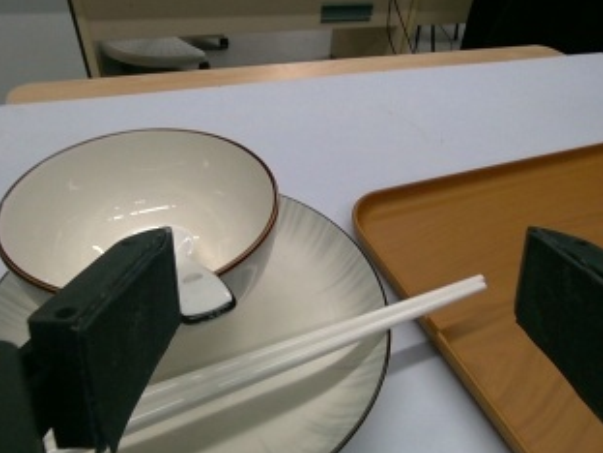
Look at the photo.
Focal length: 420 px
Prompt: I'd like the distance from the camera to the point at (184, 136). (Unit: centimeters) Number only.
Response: 21.9

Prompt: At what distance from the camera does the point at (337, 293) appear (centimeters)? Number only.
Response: 22.5

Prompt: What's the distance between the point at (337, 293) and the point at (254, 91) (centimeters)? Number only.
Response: 27.5

